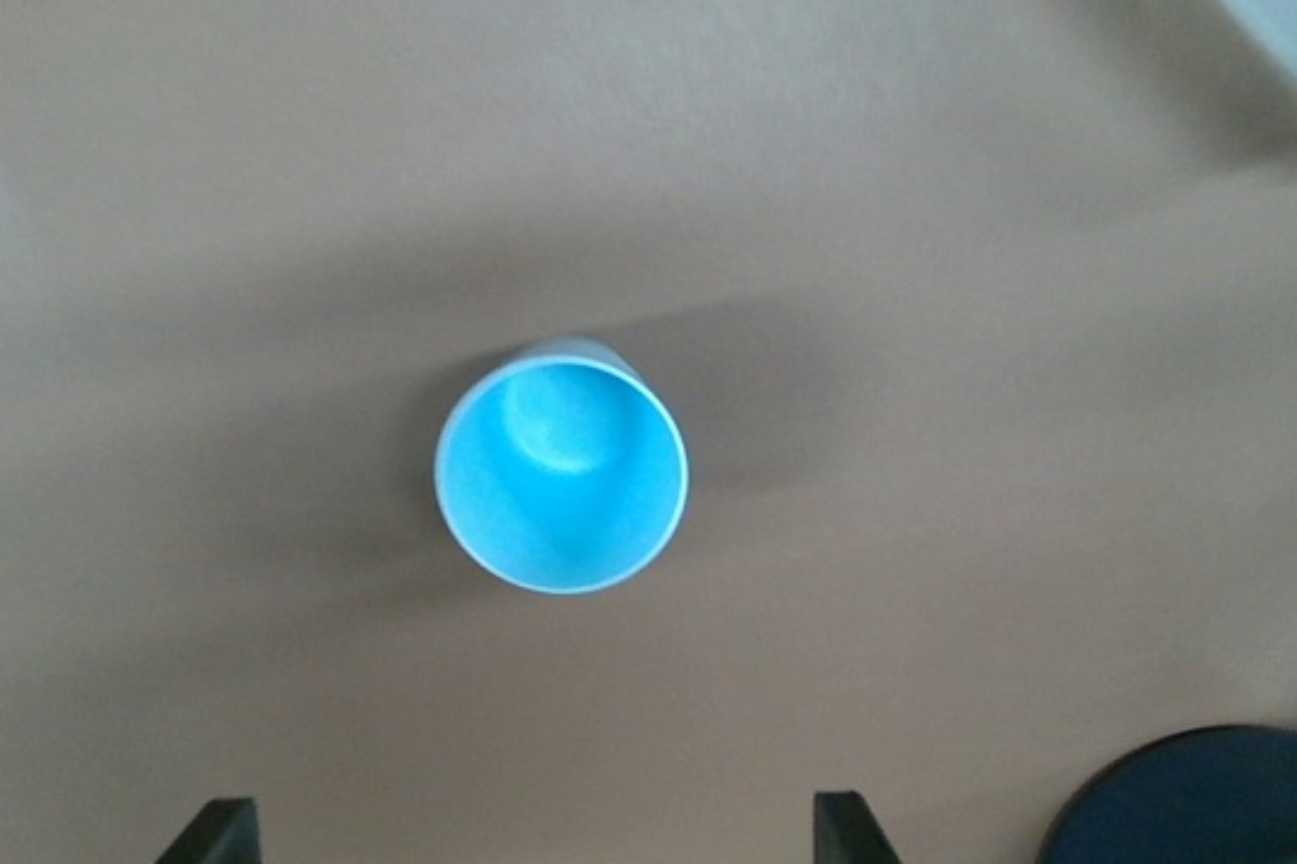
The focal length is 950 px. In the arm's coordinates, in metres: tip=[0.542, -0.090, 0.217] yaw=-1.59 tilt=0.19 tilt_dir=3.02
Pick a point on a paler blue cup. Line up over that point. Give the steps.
Paler blue cup: pixel (560, 461)
Where the gripper would land: (579, 454)
Offset right in the image ≈ -0.008 m
Offset up in the image ≈ -0.002 m
Image right, in the arm's axes = (cos(yaw), sin(yaw)) = (cos(-1.59), sin(-1.59)) = (-0.019, -1.000)
Image up, in the arm's axes = (-sin(yaw), cos(yaw)) = (1.000, -0.019)
Move = offset right * image right + offset up * image up = -0.008 * (-0.019, -1.000) + (-0.002) * (1.000, -0.019) = (-0.002, 0.008) m
Goal = tip + move = (0.542, -0.090) + (-0.002, 0.008) = (0.540, -0.082) m
Length of the move = sqrt((-0.002)^2 + 0.008^2) = 0.008 m
Already lined up (within 0.02 m)? 0.008 < 0.02, so yes
